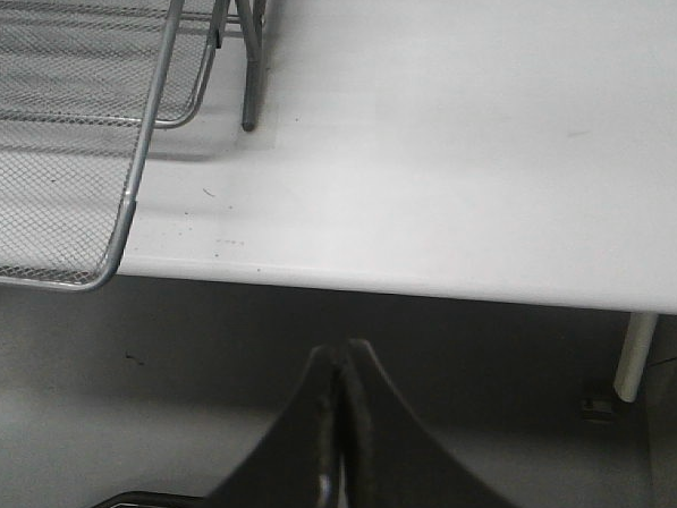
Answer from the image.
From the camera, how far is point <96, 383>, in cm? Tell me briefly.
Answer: Point <96, 383> has a depth from the camera of 112.3 cm.
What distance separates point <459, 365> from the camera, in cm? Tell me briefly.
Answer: Point <459, 365> lies at roughly 110.5 cm from the camera.
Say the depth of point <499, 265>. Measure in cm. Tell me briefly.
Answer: The z-distance from the camera to point <499, 265> is 38.1 cm.
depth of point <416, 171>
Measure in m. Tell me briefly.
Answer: From the lens, point <416, 171> is about 0.407 m away.
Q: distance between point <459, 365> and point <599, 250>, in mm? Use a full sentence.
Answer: A string stretched from point <459, 365> to point <599, 250> would measure 759 mm.
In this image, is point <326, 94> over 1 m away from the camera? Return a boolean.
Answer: False
